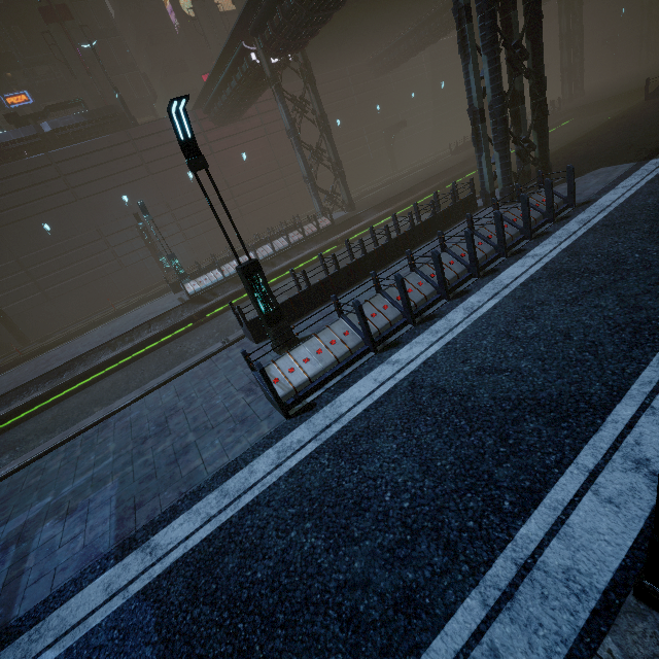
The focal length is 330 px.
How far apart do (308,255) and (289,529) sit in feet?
57.9

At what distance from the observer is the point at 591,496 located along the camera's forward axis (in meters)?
3.38

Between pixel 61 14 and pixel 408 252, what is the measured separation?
3876 centimetres

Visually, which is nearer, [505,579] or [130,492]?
[505,579]

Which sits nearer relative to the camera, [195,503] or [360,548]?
[360,548]

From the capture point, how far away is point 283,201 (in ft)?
117

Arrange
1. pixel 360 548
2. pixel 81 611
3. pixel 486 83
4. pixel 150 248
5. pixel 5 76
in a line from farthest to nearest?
pixel 5 76 → pixel 150 248 → pixel 486 83 → pixel 81 611 → pixel 360 548

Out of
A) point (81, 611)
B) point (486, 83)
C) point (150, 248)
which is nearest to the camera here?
point (81, 611)

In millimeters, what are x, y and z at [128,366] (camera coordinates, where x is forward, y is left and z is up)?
(16016, 9785, -1777)

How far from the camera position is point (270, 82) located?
20781 millimetres

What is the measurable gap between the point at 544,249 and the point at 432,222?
4.89 meters

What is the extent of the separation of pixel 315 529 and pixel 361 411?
2.05 m

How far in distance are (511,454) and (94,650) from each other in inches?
215

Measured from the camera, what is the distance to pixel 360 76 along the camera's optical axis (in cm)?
3722

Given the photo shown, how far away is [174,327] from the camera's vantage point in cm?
1722

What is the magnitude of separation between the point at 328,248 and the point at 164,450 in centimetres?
1649

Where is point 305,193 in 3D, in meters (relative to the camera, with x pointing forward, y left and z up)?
(36.81, 2.70, 15.24)

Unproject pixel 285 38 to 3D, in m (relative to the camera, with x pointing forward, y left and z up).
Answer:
(17.97, 2.39, 15.86)

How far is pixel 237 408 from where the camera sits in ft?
23.7

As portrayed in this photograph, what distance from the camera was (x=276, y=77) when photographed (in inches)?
797

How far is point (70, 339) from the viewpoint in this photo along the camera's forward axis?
21.5 m

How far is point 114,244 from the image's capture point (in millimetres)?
28531

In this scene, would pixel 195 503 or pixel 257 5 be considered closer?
pixel 195 503
